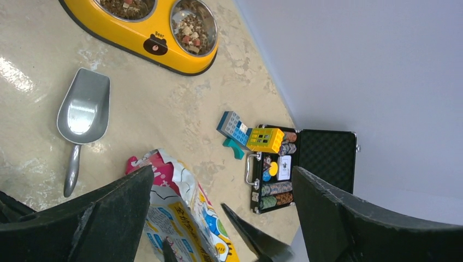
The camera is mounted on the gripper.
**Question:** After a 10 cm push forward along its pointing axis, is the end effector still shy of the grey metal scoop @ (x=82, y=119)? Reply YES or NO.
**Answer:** YES

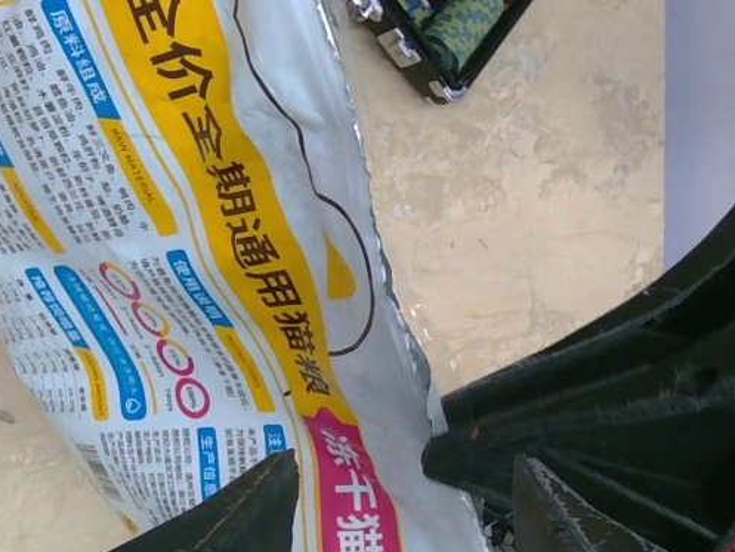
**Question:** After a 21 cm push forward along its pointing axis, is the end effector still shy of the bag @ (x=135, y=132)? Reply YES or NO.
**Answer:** NO

